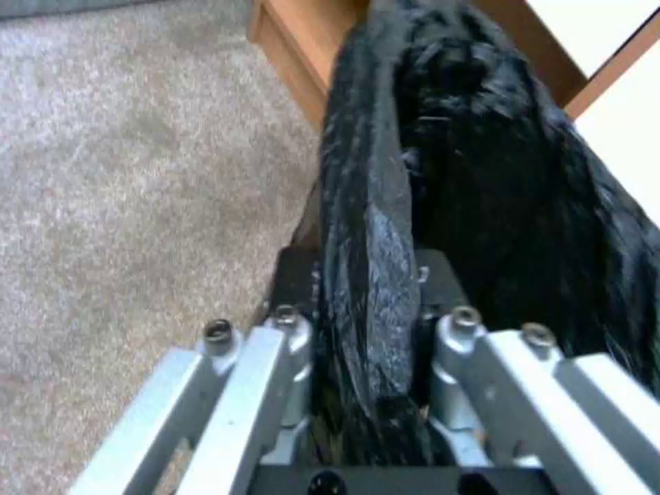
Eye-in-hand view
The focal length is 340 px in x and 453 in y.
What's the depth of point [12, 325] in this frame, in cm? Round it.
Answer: ~27 cm.
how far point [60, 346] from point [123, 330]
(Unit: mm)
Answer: ~46 mm.
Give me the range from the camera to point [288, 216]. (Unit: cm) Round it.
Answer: ~45 cm.
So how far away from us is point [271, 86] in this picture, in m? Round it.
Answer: ~0.53 m.
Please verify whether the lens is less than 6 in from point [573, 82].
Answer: Nope.
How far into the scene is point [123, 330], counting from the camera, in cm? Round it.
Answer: ~31 cm.
